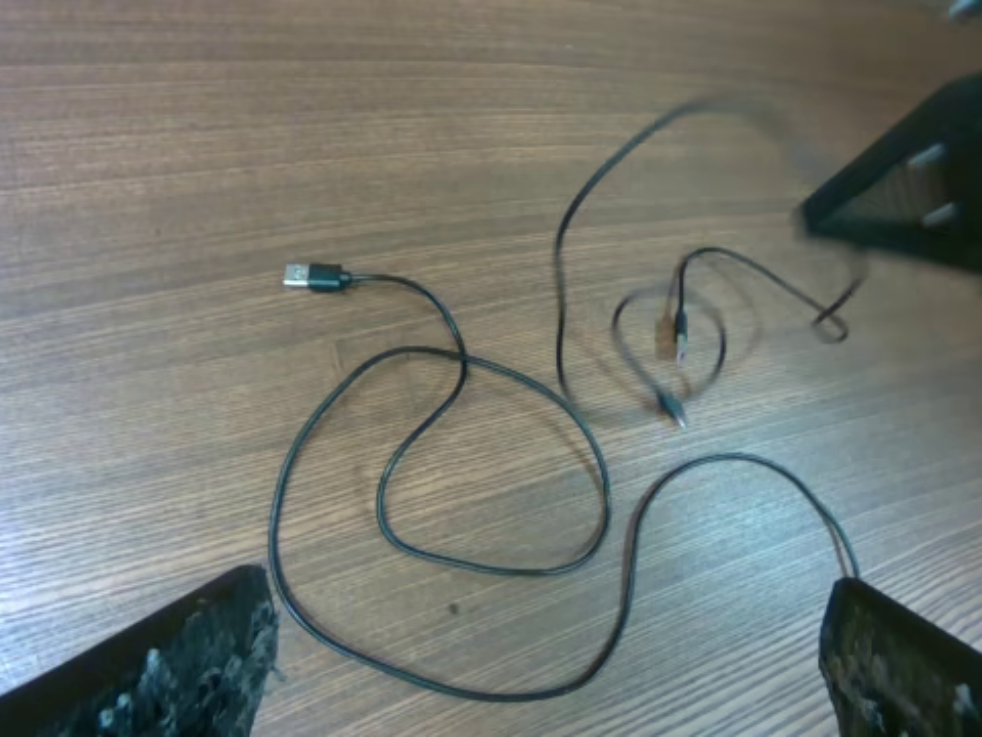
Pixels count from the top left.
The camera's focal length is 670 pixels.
Does the TCP fall short of the small plug seen at (322, 277) after 10 centimeters along its heading?
(A) No (B) Yes
Answer:
B
If I wanted my jaws lined up with the small plug seen at (322, 277), how far would I slide sideways?
(A) left by 13 centimeters (B) right by 13 centimeters
Answer:
A
